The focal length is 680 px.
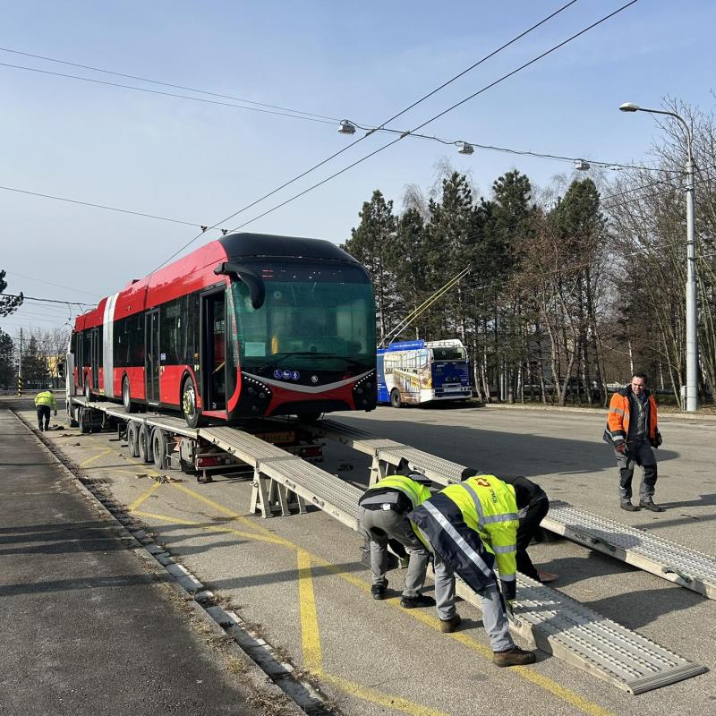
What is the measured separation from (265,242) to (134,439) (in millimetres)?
6716

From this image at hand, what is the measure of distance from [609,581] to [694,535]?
183 cm

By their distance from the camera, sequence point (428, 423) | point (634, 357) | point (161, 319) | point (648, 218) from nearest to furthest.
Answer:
point (161, 319)
point (428, 423)
point (648, 218)
point (634, 357)

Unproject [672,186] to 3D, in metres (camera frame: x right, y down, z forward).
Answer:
(12.12, -6.60, 26.09)

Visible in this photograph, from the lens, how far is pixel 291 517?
8391mm

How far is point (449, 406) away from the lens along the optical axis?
3528cm

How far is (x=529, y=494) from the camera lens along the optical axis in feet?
15.8

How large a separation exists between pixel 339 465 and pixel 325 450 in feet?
8.20

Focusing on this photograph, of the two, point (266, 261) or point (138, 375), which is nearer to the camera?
point (266, 261)

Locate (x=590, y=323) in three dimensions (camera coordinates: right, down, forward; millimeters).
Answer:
(11526, -1710, 33625)

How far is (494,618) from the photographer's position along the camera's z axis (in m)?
4.18

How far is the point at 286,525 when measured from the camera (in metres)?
8.00

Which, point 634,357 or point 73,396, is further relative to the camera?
point 634,357

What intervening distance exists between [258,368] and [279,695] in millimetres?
6071

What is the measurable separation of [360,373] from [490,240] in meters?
33.7

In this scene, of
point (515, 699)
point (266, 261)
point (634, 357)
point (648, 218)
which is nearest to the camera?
point (515, 699)

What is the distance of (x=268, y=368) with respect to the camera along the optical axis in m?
9.62

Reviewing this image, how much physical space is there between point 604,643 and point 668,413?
21.4 metres

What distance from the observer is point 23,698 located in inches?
152

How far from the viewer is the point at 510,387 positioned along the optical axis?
3981cm

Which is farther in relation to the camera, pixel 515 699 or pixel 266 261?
pixel 266 261

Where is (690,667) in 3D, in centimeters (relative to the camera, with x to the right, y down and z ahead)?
(196, 183, 400)

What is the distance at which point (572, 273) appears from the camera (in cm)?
3359
